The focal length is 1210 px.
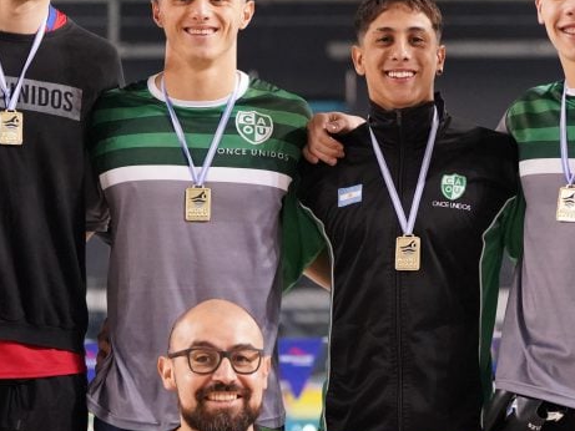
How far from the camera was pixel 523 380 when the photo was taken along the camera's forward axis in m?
2.61

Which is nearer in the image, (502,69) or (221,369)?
(221,369)

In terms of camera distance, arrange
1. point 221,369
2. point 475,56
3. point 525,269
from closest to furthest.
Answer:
point 221,369
point 525,269
point 475,56

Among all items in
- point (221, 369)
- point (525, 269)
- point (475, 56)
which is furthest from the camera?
point (475, 56)

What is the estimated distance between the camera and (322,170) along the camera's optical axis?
9.34 ft

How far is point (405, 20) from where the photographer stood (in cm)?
289

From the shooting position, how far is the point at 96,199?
275 centimetres

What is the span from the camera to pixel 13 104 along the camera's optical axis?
255cm

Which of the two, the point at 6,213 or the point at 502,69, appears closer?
the point at 6,213

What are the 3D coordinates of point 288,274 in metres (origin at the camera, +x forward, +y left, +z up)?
(2.99, 0.00, -0.15)

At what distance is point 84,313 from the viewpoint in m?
2.63

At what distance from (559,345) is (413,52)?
2.59 feet

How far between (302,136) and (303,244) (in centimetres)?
27

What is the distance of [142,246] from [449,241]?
27.3 inches

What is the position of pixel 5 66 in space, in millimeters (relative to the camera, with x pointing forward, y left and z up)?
(2593, 599, 316)

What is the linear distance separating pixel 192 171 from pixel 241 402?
62 centimetres

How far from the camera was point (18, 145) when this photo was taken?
8.34ft

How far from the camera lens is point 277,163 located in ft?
9.13

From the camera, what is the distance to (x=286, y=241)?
2928mm

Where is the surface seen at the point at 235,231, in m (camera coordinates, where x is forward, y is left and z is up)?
(2.67, 0.12, -0.03)

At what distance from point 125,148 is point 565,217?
967 mm

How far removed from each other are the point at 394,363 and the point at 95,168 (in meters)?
0.81

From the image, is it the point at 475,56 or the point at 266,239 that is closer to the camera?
the point at 266,239
